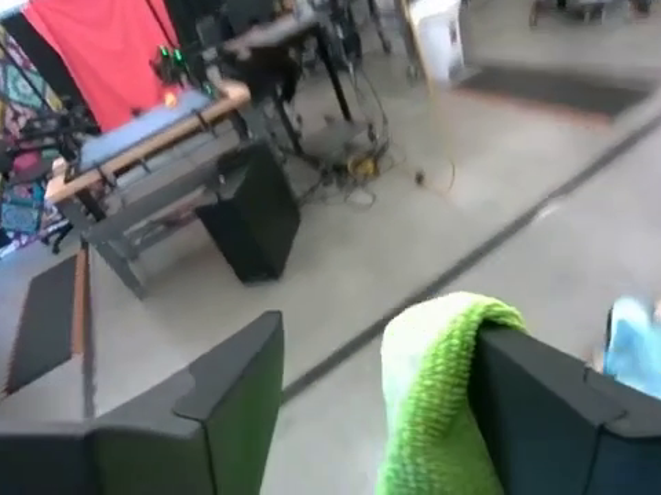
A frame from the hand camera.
Of the spot at pixel (130, 312) and the spot at pixel (148, 352), the one in front from the camera's view is the spot at pixel (148, 352).
Of the spot at pixel (426, 84) and the spot at pixel (413, 224), the one farther from the camera is the spot at pixel (426, 84).
The distance from the spot at pixel (426, 84) to the spot at pixel (413, 224) is 1.99 m.
Of the spot at pixel (532, 193) and the spot at pixel (382, 451), the one farther from the camera is the spot at pixel (532, 193).
A straight line from the spot at pixel (532, 193) to the spot at pixel (130, 312) would be 2.43 m long.
The scene depth at the spot at pixel (276, 80) is 3.26 m.
The actual distance between the spot at pixel (148, 352) and the spot at pixel (382, 451) is close to 1.45 m.
